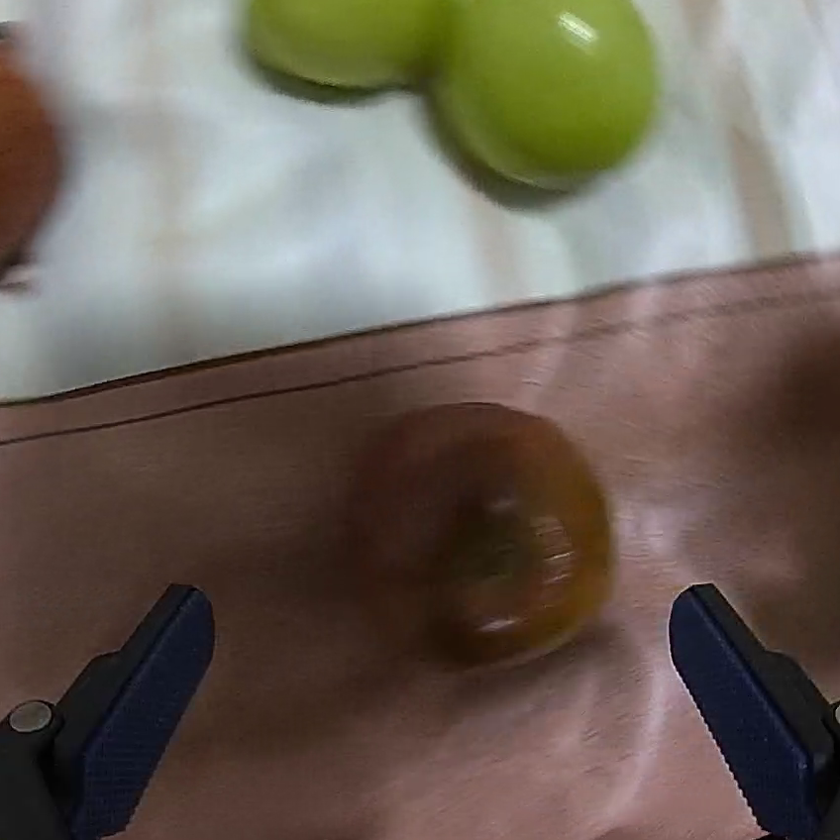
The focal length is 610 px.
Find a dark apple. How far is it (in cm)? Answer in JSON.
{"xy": [493, 531], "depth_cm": 12.3}
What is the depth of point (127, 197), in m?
0.123
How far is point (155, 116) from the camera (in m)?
0.124
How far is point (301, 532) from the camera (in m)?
0.126
